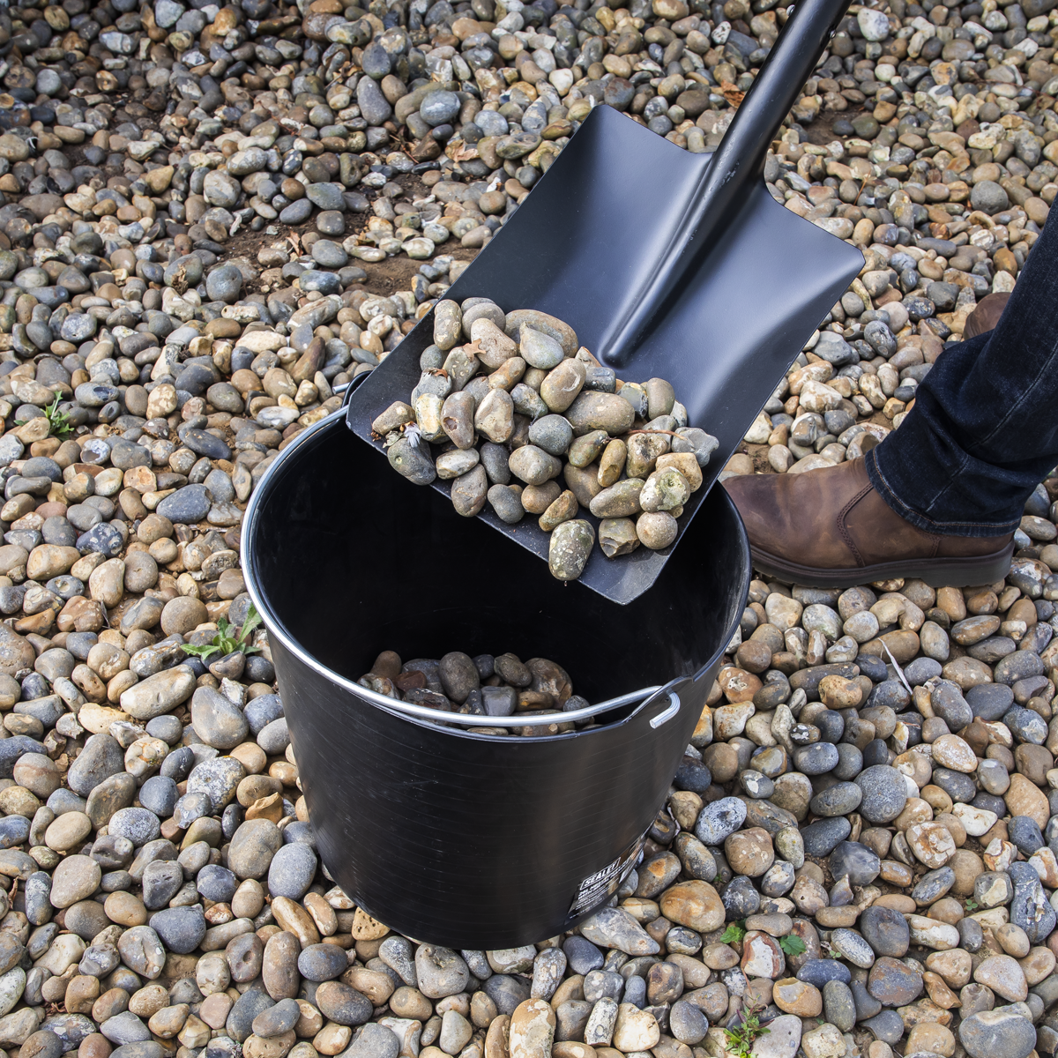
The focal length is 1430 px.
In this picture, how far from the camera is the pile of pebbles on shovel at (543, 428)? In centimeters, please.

96.2 cm.

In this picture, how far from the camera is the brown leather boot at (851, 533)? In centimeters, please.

123.2 cm.

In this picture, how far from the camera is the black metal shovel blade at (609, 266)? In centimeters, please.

110.5 cm.

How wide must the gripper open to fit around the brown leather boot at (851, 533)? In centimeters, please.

11.2 cm.

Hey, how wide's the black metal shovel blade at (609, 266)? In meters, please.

0.278 m.

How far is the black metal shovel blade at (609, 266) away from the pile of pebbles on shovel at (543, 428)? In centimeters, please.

20.2 cm.

